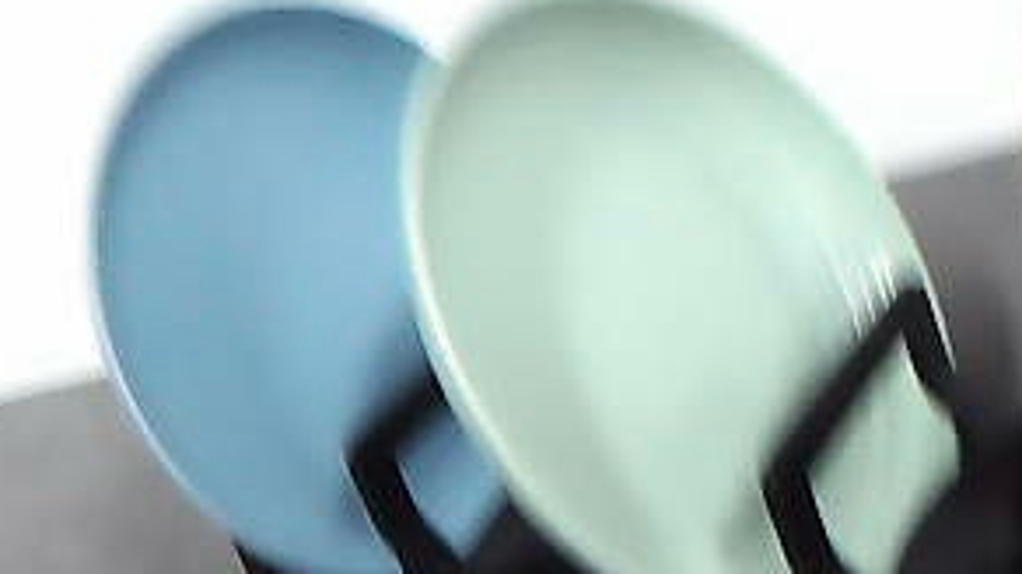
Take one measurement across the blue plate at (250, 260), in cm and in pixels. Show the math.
True span ≈ 18.3 cm
Opposite edges: (257, 550), (263, 4)
Span in the image = √((263 - 257)² + (550 - 4)²) = 546 px
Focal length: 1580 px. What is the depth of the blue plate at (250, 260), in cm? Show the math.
Distance = focal length × true span / span in the image = 1580 × 18.3 / 546 = 53.0 cm
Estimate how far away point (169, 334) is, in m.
0.49
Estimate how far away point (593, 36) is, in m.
0.48
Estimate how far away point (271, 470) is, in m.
0.51
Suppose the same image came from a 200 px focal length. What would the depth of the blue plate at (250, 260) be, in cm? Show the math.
Distance = focal length × true span / span in the image = 200 × 18.3 / 546 = 6.7 cm
